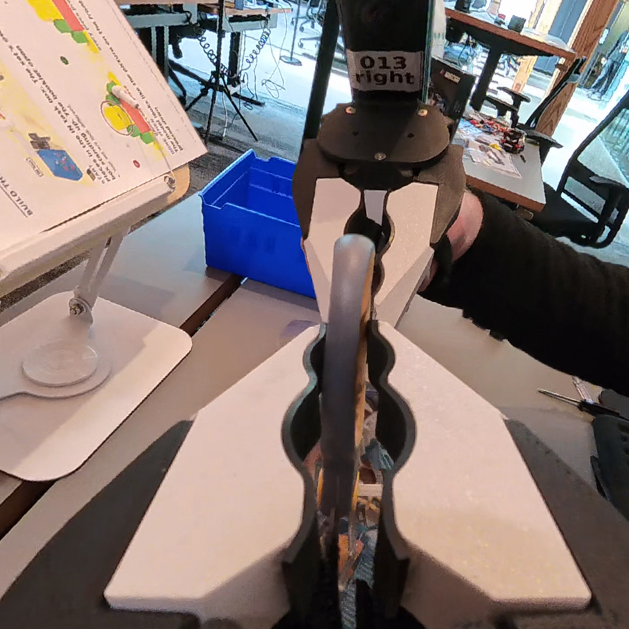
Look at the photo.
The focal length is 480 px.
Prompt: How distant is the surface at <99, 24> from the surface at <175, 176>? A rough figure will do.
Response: It's about 14 centimeters.

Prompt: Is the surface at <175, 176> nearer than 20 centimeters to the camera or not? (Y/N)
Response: N.

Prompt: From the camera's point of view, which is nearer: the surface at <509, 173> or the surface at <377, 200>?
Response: It looks like the surface at <377, 200> is nearer.

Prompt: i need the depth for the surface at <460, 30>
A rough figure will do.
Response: Maybe 262 centimeters.

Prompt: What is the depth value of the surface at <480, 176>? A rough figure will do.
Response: 172 centimeters or so.

